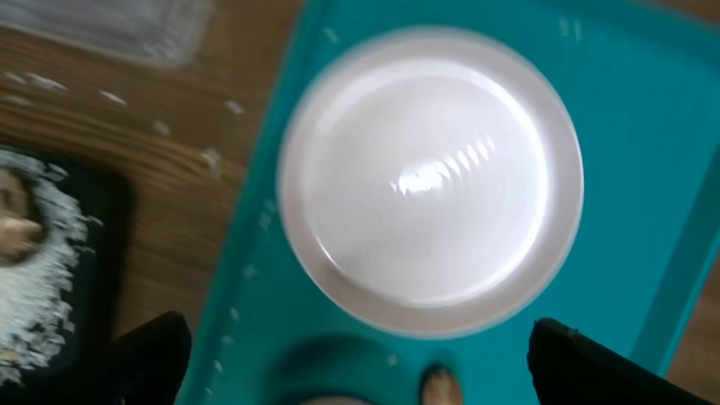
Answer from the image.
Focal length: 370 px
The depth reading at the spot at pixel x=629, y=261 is 25.3 centimeters.
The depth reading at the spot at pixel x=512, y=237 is 24.7 centimeters.
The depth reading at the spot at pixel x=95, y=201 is 24.4 centimeters.
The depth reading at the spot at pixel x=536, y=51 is 24.3 centimeters.
